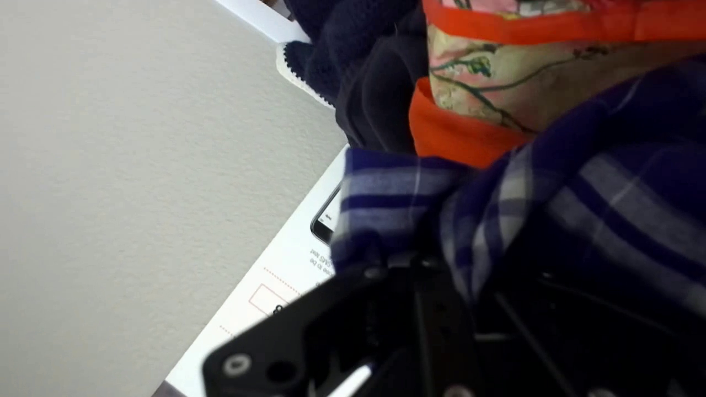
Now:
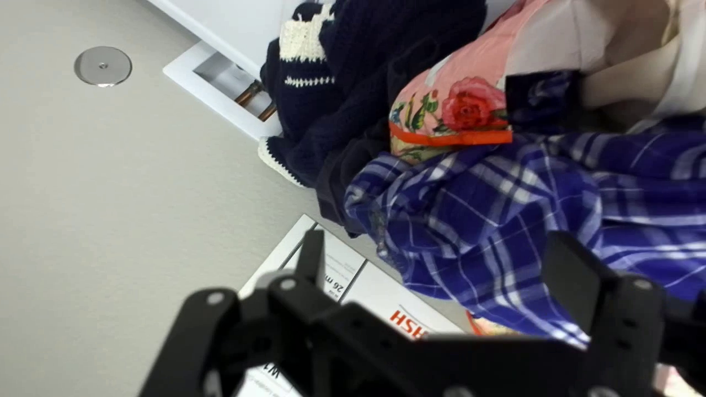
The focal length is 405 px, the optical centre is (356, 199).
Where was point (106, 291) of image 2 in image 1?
[122, 244]
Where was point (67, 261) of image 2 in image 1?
[78, 209]
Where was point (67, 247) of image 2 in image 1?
[77, 193]
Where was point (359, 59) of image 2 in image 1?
out of view
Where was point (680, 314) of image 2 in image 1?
on the gripper
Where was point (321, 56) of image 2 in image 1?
out of view
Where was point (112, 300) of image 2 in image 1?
[130, 254]
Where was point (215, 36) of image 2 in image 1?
out of view
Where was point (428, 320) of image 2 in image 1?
hidden
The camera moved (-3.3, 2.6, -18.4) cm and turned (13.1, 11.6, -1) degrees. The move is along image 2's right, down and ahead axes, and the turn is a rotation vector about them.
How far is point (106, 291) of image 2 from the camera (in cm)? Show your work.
Same point in image 1: (122, 244)
Lens distortion: small
Without the rotation = (122, 244) rotated by (-13.1, -11.6, 1) degrees = (-25, 352)
Disparity in x = -25 - 106 = -131 px
Pixels from centre = -25 - 356 = -381 px
Depth = (focal length * move right - pixels from centre * move ahead) / disparity = (405 * (-3.3) - (-381) * (-18.4)) / (-131) = (-1336.5 - 7010.4) / (-131) = -8346.9 / (-131) = 63.7 cm
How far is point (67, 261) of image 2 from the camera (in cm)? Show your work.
Same point in image 1: (78, 209)
Lens distortion: small
Without the rotation = (78, 209) rotated by (-13.1, -11.6, 1) degrees = (-79, 309)
Disparity in x = -79 - 67 = -146 px
Pixels from centre = -79 - 356 = -435 px
Depth = (focal length * move right - pixels from centre * move ahead) / disparity = (405 * (-3.3) - (-435) * (-18.4)) / (-146) = (-1336.5 - 8004) / (-146) = -9340.5 / (-146) = 64.0 cm
